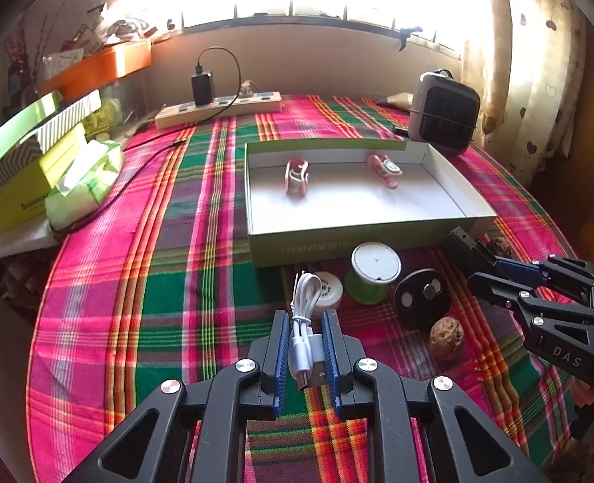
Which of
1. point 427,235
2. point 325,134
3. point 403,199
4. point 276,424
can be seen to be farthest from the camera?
point 325,134

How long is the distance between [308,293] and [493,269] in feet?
0.451

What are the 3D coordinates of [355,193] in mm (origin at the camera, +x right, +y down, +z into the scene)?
(61, -51, 250)

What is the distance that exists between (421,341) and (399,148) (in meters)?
0.239

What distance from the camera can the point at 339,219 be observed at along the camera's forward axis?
223 millimetres

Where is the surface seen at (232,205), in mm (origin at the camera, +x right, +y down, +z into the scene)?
(-63, -36, 234)

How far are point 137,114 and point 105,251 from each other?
1.544ft

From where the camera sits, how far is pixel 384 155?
269 millimetres

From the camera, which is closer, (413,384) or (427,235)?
(413,384)

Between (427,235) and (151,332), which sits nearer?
(151,332)

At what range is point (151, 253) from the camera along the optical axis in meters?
0.192

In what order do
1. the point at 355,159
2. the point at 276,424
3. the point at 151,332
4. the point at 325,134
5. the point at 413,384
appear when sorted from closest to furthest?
the point at 413,384 → the point at 276,424 → the point at 151,332 → the point at 355,159 → the point at 325,134

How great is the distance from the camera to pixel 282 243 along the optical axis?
0.167 metres

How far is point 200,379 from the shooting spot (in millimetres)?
128

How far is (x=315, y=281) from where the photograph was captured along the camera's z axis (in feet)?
0.441

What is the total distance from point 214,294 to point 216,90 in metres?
0.587

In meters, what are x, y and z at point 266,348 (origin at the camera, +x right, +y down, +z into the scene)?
(-0.012, 0.040, 0.086)

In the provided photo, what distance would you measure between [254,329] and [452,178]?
0.274 m

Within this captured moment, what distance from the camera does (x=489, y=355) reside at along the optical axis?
13.2 centimetres

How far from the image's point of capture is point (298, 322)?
11.4 cm

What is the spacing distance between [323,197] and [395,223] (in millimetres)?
90

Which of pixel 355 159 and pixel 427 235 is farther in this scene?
pixel 355 159

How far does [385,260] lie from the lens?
0.508 ft
